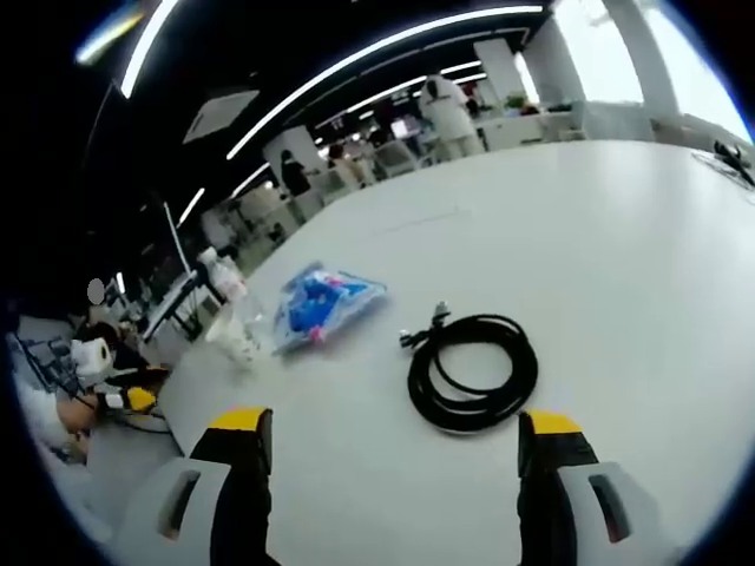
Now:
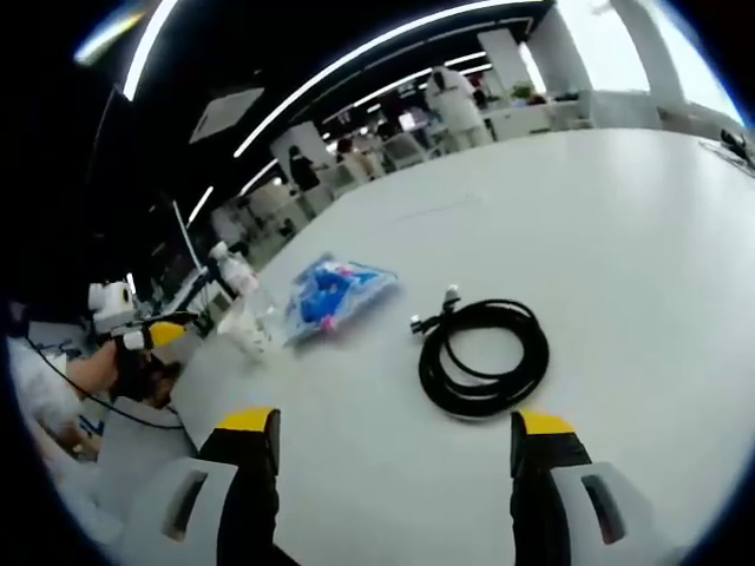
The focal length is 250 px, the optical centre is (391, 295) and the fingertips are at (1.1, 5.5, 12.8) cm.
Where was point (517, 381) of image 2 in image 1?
[505, 397]
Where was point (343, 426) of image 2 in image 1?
[333, 436]
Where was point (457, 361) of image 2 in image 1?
[446, 376]
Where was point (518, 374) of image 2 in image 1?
[506, 390]
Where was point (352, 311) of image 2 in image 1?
[341, 322]
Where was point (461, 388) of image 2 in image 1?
[450, 403]
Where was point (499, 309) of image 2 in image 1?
[488, 324]
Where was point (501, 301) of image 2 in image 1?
[491, 316]
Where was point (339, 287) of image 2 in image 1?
[328, 297]
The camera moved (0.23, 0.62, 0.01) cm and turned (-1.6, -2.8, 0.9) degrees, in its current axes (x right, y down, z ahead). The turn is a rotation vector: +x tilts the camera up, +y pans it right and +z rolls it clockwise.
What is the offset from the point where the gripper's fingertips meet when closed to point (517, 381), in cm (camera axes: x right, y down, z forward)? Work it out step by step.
In image 1: (505, 397)
Lens distortion: too large to triangulate
Depth by eye ≈ 15.2 cm
Right of the camera ≈ 8.8 cm
Down from the camera ≈ 6.0 cm
From the fingertips = (right, down, depth) − fingertips = (8.8, 6.0, 15.2) − (1.1, 5.5, 12.8) = (7.7, 0.5, 2.4) cm
Would the fingertips close on that exact spot? no
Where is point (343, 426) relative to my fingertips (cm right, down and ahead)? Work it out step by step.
In image 1: (333, 436)
Lens distortion: too large to triangulate
Depth by eye ≈ 20.2 cm
Right of the camera ≈ -4.3 cm
Down from the camera ≈ 11.9 cm
From the fingertips = (right, down, depth) − fingertips = (-4.3, 11.9, 20.2) − (1.1, 5.5, 12.8) = (-5.4, 6.4, 7.4) cm
Would the fingertips close on that exact spot? no
